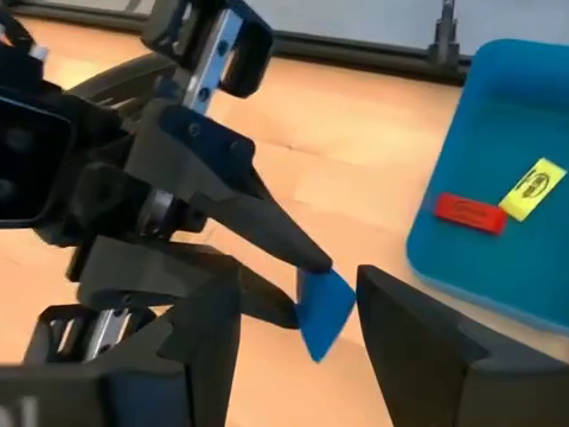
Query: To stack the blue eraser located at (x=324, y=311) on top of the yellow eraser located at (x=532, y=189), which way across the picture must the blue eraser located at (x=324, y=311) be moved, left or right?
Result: right
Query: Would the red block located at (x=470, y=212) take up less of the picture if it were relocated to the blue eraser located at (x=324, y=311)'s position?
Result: no
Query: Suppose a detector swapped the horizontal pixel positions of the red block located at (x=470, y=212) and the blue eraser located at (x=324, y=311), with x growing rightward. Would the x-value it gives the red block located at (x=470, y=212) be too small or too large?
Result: too small
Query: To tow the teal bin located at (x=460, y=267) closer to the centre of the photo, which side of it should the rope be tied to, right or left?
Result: left
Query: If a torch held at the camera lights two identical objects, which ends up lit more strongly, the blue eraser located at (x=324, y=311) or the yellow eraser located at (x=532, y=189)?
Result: the blue eraser
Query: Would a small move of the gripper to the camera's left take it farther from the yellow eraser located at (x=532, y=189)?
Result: yes
